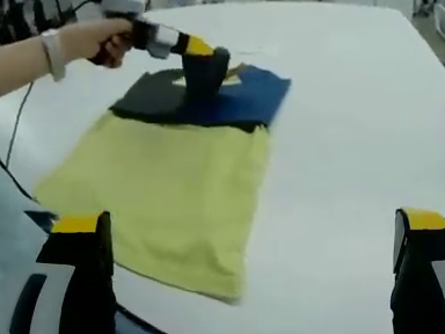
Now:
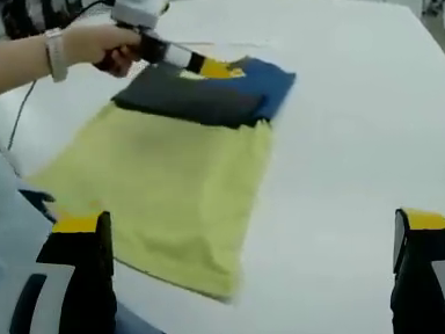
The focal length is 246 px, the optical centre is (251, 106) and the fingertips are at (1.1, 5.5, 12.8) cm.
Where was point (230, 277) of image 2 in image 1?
[235, 278]
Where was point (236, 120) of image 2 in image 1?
[234, 126]
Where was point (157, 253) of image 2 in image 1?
[162, 258]
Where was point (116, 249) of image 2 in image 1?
[117, 252]
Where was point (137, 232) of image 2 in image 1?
[141, 239]
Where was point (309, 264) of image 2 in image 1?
[311, 264]
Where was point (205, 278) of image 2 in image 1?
[210, 281]
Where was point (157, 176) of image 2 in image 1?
[158, 183]
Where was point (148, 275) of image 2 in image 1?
[154, 280]
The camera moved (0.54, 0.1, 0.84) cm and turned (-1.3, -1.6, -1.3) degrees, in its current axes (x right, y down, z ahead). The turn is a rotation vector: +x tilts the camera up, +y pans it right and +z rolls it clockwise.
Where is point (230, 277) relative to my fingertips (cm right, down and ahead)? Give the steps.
Match in image 1: (235, 278)
Lens distortion: too large to triangulate
Depth by eye ≈ 18.2 cm
Right of the camera ≈ -1.9 cm
Down from the camera ≈ 15.4 cm
From the fingertips = (right, down, depth) − fingertips = (-1.9, 15.4, 18.2) − (1.1, 5.5, 12.8) = (-3.0, 9.9, 5.4) cm
If I closed now, would that point be between the fingertips? no
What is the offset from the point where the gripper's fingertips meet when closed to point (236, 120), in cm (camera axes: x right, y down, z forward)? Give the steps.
Match in image 1: (234, 126)
Lens distortion: small
Without the rotation = (234, 126) rotated by (1.3, 1.6, 1.3) degrees = (241, 120)
Shift in x = 241 − 236 = 5 px, too small to triangulate
Depth by eye ≈ 35.7 cm
Right of the camera = (x − centre x) × depth / focal length = (236 − 251) × 35.7 / 246 = -2.2 cm
Down from the camera = (y − centre y) × depth / focal length = (120 − 106) × 35.7 / 246 = 2.0 cm
From the fingertips = (right, down, depth) − fingertips = (-2.2, 2.0, 35.7) − (1.1, 5.5, 12.8) = (-3.3, -3.5, 22.9) cm
If I closed now, would that point be between the fingertips? no
